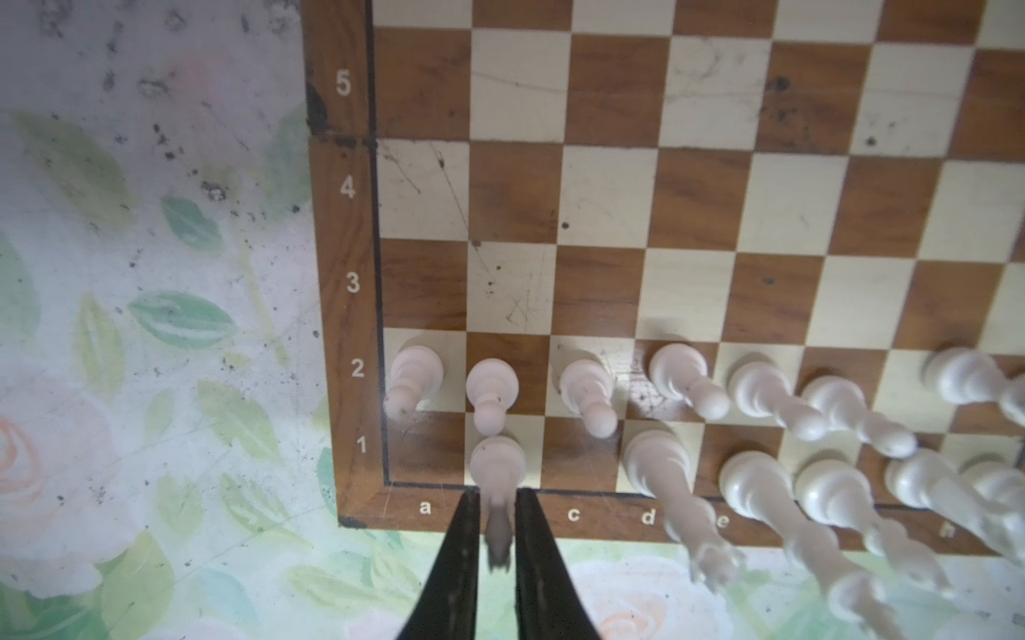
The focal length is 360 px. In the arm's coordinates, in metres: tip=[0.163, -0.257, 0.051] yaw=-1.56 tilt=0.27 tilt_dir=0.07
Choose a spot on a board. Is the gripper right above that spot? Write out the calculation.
Board: at (343, 232)
Where the gripper would land: (497, 516)
Gap right in the image ≈ -0.044 m
Gap up in the image ≈ 0.067 m
Image right, in the arm's axes = (cos(yaw), sin(yaw)) = (cos(-1.56), sin(-1.56)) = (0.011, -1.000)
Image up, in the arm's axes = (-sin(yaw), cos(yaw)) = (1.000, 0.011)
Move = gap right × image right + gap up × image up = -0.044 × (0.011, -1.000) + 0.067 × (1.000, 0.011) = (0.067, 0.045) m
Target = tip + move = (0.163, -0.257) + (0.067, 0.045) = (0.230, -0.212) m
Length of the move = √(0.067² + 0.045²) = 0.081 m
Lined up (within 0.02 m)? 0.081 ≥ 0.02, so no
